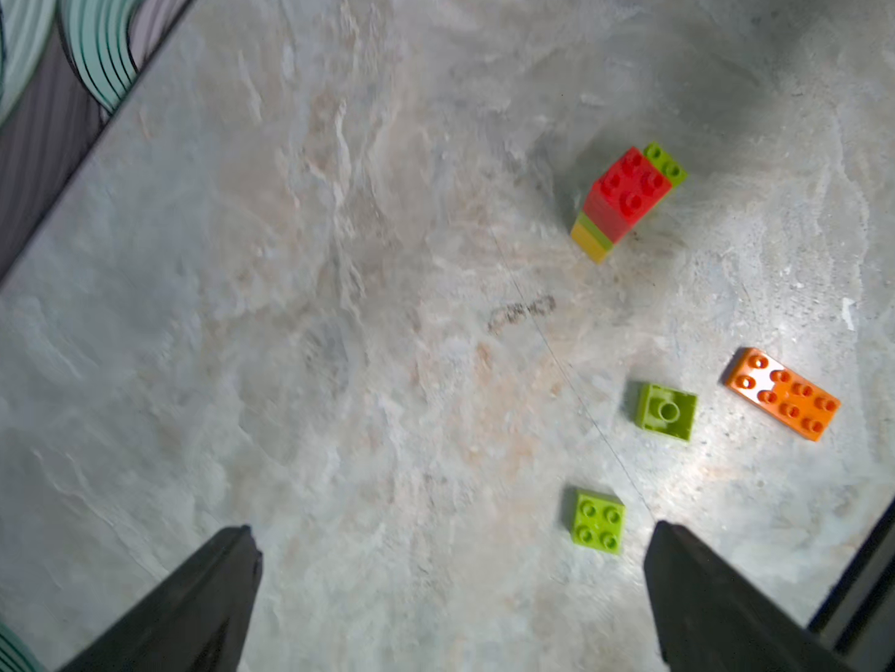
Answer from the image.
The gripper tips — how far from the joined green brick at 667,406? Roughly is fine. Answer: It's 0.26 m.
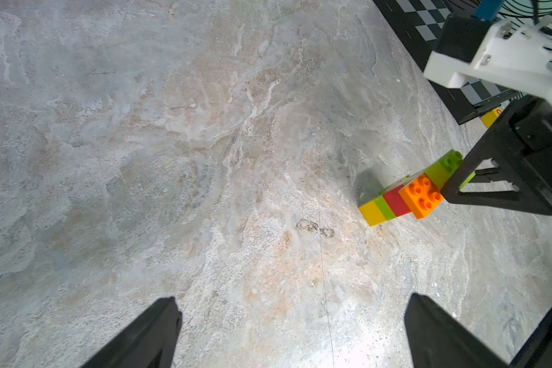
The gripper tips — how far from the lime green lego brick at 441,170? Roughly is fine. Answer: It's 0.24 m.
